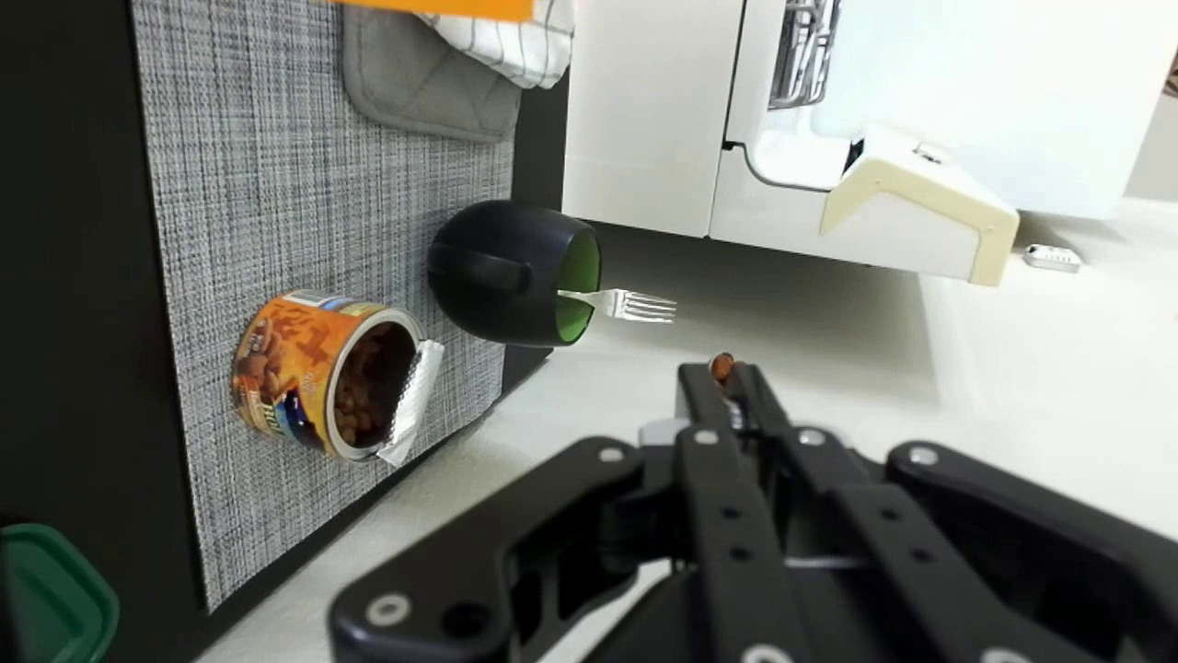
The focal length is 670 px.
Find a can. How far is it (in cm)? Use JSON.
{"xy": [329, 343], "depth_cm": 33.2}
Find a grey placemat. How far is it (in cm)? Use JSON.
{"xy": [308, 196], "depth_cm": 36.8}
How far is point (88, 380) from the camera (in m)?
0.277
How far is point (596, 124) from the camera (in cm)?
76.7
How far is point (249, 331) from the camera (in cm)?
34.5
